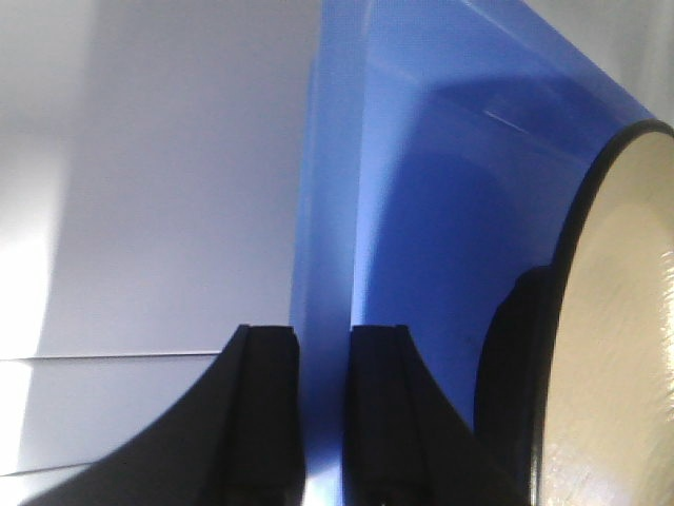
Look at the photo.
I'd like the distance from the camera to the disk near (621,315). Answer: approximately 204 mm
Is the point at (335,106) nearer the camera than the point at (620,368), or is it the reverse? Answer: the point at (335,106)
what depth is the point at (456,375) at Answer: approximately 216 mm
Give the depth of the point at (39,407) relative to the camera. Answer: approximately 188 mm
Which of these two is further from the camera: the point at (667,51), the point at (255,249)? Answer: the point at (667,51)
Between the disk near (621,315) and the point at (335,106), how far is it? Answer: approximately 158 mm
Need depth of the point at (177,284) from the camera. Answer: approximately 217 mm
